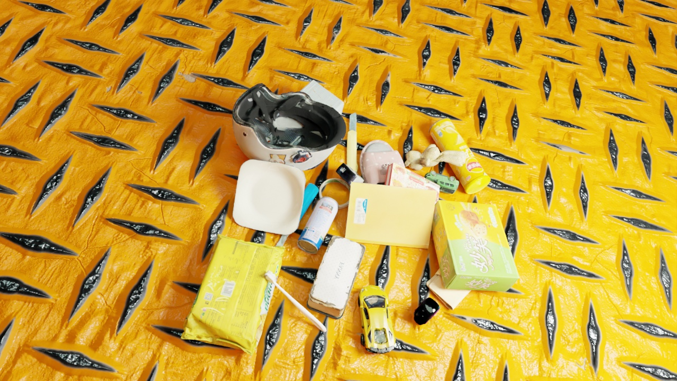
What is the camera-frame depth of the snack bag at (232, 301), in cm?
102.2
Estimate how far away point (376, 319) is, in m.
1.02
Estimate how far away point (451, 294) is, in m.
1.11
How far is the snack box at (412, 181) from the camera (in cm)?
120.4
